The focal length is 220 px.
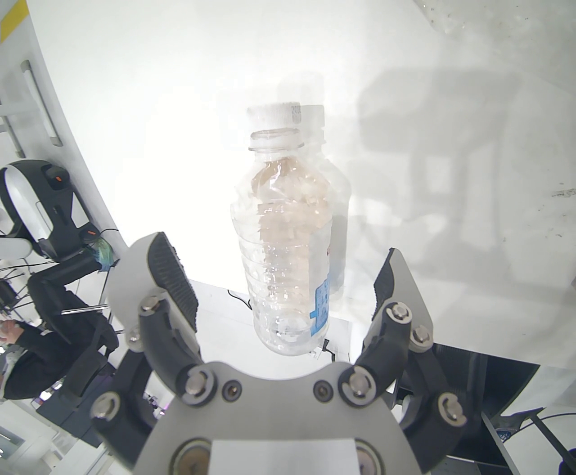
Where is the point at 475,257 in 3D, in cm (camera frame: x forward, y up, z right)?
(14.0, -1.2, 13.3)

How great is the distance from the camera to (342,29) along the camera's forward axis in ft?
0.35

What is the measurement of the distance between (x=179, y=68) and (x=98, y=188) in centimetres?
20.7

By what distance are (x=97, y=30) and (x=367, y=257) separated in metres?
0.29

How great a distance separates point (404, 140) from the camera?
0.402 feet

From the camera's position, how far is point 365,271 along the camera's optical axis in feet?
0.59

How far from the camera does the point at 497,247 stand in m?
0.13

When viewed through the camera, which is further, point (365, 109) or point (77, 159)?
point (77, 159)

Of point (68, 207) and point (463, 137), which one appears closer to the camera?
point (463, 137)

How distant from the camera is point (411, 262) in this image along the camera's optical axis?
0.526 feet

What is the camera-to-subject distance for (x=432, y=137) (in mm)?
117

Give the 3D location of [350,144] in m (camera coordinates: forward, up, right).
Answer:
(0.135, 0.060, 0.044)

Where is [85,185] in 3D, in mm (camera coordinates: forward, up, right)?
(1324, 354, -1270)

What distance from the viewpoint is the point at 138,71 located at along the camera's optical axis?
0.16 m

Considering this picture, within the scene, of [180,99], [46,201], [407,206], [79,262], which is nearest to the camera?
[407,206]

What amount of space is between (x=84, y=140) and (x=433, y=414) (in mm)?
359

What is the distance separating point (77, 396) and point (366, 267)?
191.4 centimetres

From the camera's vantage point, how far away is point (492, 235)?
130mm

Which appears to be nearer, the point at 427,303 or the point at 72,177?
the point at 427,303

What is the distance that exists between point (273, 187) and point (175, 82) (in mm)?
108

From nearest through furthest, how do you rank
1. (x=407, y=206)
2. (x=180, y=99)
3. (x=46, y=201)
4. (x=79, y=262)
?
1. (x=407, y=206)
2. (x=180, y=99)
3. (x=46, y=201)
4. (x=79, y=262)

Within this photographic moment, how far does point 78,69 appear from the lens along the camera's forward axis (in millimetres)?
181

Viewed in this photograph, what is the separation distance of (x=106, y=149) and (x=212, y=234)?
149 mm
